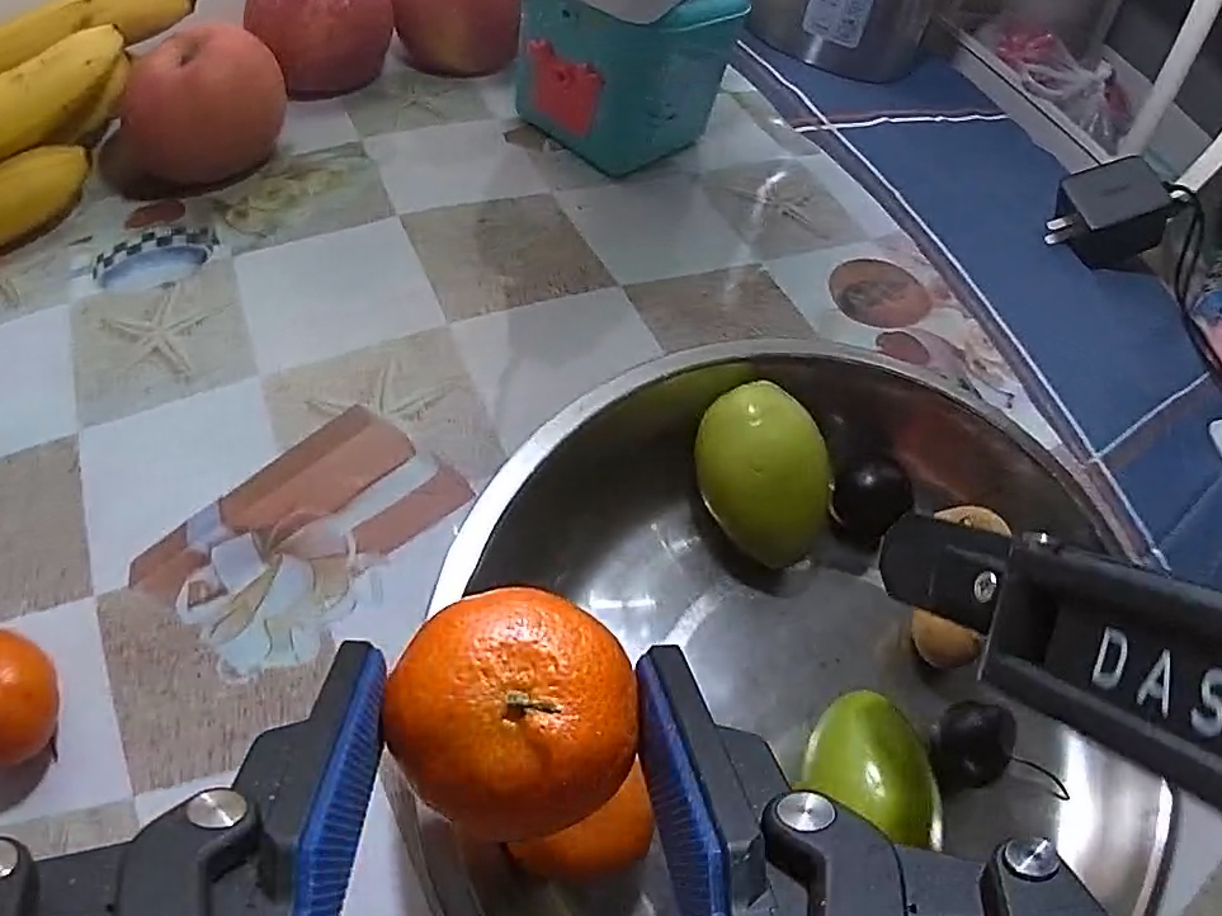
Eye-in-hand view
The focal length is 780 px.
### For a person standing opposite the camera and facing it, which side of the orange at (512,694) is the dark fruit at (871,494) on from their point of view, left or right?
Left.

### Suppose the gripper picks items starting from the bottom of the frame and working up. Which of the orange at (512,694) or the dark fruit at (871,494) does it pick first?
The orange.

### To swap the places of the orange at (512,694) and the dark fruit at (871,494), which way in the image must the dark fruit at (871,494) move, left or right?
Left.

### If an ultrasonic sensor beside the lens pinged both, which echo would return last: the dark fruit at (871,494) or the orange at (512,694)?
The dark fruit.

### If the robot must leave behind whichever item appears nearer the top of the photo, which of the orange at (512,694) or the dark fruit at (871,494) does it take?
The orange.

